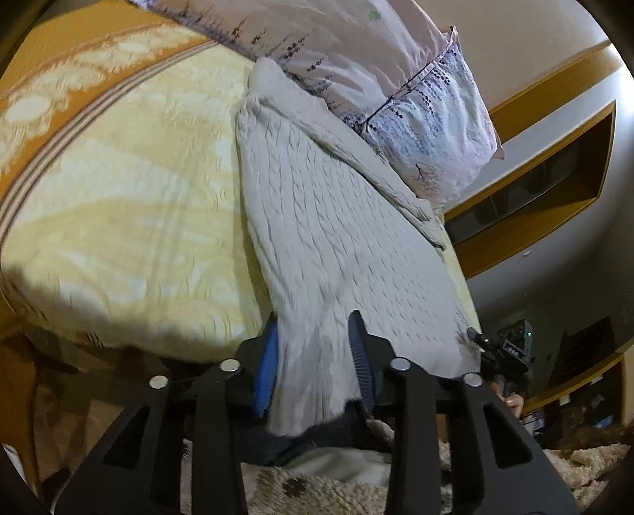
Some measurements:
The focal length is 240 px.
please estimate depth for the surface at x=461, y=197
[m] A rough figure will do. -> 0.88 m
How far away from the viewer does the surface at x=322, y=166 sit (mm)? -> 247 mm
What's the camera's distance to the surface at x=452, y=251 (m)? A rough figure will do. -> 0.74 m
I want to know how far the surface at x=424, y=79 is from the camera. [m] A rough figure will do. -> 0.41 m
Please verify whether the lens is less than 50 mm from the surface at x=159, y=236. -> nope
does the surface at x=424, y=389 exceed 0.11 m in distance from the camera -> nope
